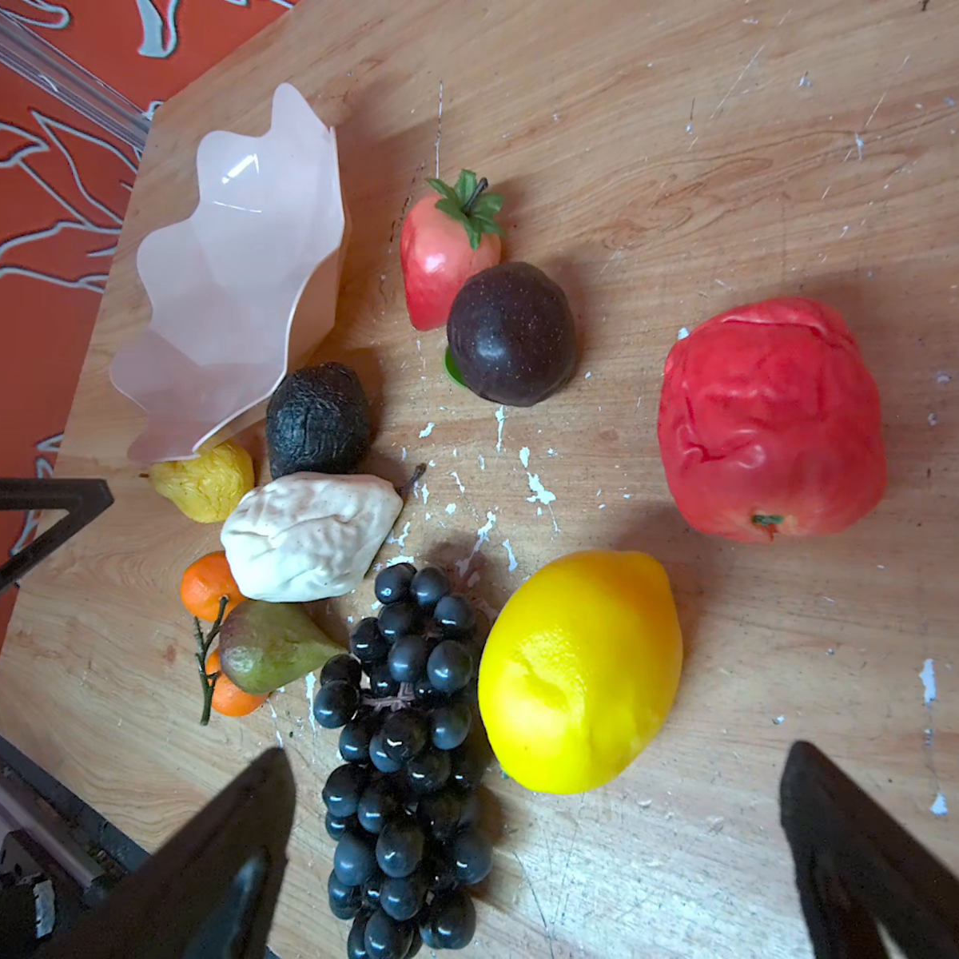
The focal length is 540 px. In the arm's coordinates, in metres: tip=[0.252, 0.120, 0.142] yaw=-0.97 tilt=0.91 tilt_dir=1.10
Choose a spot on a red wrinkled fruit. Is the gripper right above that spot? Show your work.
Red wrinkled fruit: at (767, 404)
Spot straight below the gripper: (727, 709)
Error right in the picture ≈ 0.036 m
Error up in the picture ≈ 0.082 m
Picture right, in the arm's axes = (cos(yaw), sin(yaw)) = (cos(-0.97), sin(-0.97)) = (0.565, -0.825)
Picture up, in the arm's axes = (-sin(yaw), cos(yaw)) = (0.825, 0.565)
Move = error right × picture right + error up × picture up = 0.036 × (0.565, -0.825) + 0.082 × (0.825, 0.565) = (0.088, 0.017) m
Goal = tip + move = (0.252, 0.120) + (0.088, 0.017) = (0.340, 0.137) m
Distance to move = √(0.088² + 0.017²) = 0.090 m
Lined up (within 0.02 m)? 0.090 ≥ 0.02, so no
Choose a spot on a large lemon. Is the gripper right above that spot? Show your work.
Large lemon: at (586, 650)
Spot straight below the gripper: (727, 709)
Error right in the picture ≈ -0.029 m
Error up in the picture ≈ 0.019 m
Picture right, in the arm's axes = (cos(yaw), sin(yaw)) = (cos(-0.97), sin(-0.97)) = (0.565, -0.825)
Picture up, in the arm's axes = (-sin(yaw), cos(yaw)) = (0.825, 0.565)
Move = error right × picture right + error up × picture up = -0.029 × (0.565, -0.825) + 0.019 × (0.825, 0.565) = (-0.001, 0.035) m
Goal = tip + move = (0.252, 0.120) + (-0.001, 0.035) = (0.251, 0.155) m
Distance to move = √((-0.001)² + 0.035²) = 0.035 m
Lined up (within 0.02 m)? 0.035 ≥ 0.02, so no
